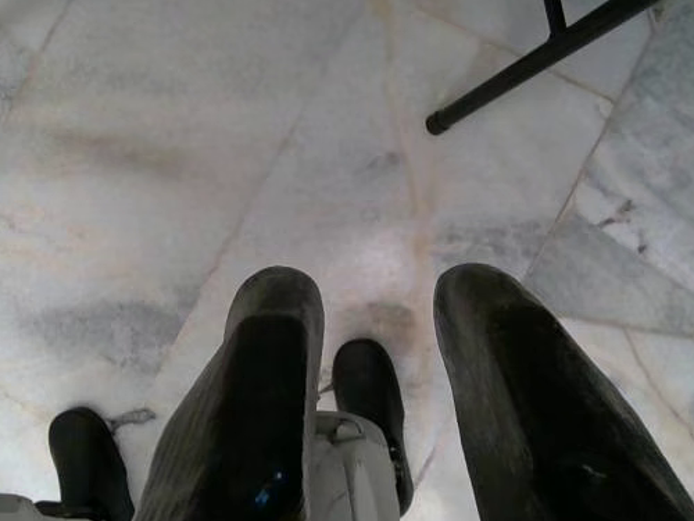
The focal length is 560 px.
(1) depth from camera for the floor at (120,185)
A) 68.6 cm B) 122.0 cm
Solution: A)
(2) Depth of pixel (558,54) from the viewer?
A) 95.3 cm B) 49.4 cm
Solution: B)
(3) Pixel (17,52) — depth?
A) 70.2 cm B) 8.9 cm C) 17.7 cm D) 35.2 cm
Solution: A)
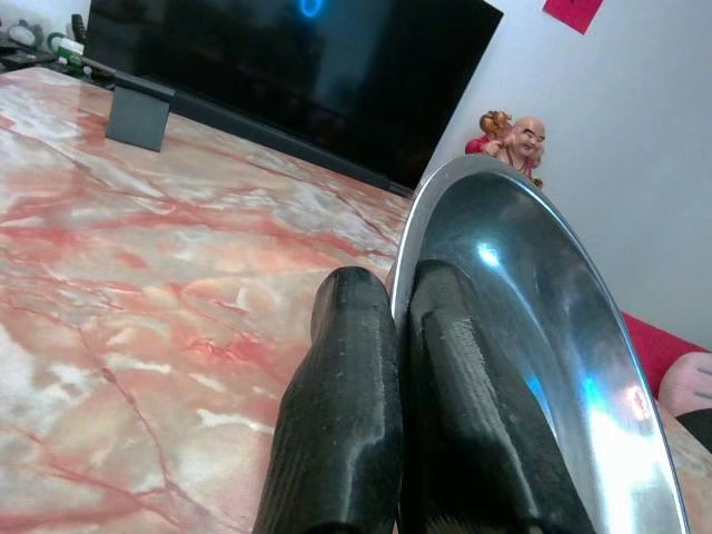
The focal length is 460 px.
(4) depth from camera for the dark stand at (136,115)
A) 15.8 cm B) 30.1 cm C) 57.6 cm D) 8.2 cm
Solution: C)
(5) Depth of the steel bowl at (533,334) from the viewer?
A) 19.9 cm B) 40.2 cm
Solution: A)
(6) The marble table at (134,255) — depth?
A) 36.9 cm B) 64.6 cm C) 21.1 cm D) 12.0 cm
Solution: A)
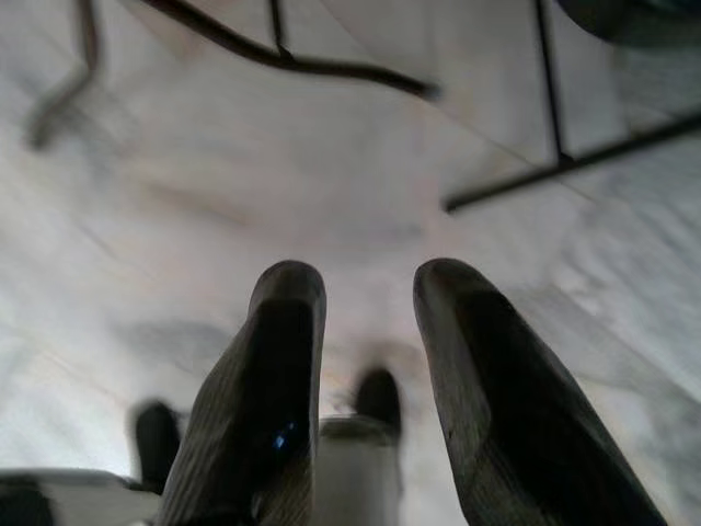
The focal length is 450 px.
(7) depth from camera for pixel (381,256)
A) 66.1 cm B) 127.1 cm C) 17.9 cm D) 34.4 cm
Solution: A)
(8) Depth of pixel (41,301) from the viewer?
A) 70.8 cm B) 49.4 cm C) 34.5 cm
Solution: A)
(9) Pixel (588,364) — depth?
A) 129.3 cm B) 65.2 cm
Solution: B)
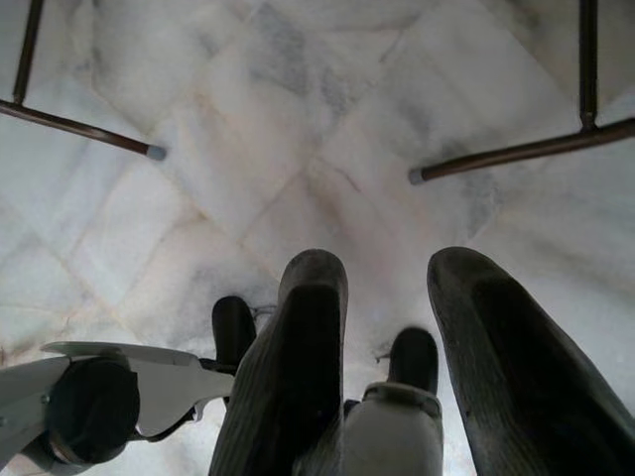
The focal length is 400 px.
(10) depth from camera for pixel (434,22)
A) 115.0 cm B) 65.3 cm C) 21.0 cm D) 37.1 cm
Solution: B)
(11) Depth of pixel (390,343) from the viewer?
A) 32.8 cm B) 63.3 cm
Solution: B)
(12) Pixel (399,135) — depth?
A) 121.8 cm B) 65.4 cm
Solution: B)
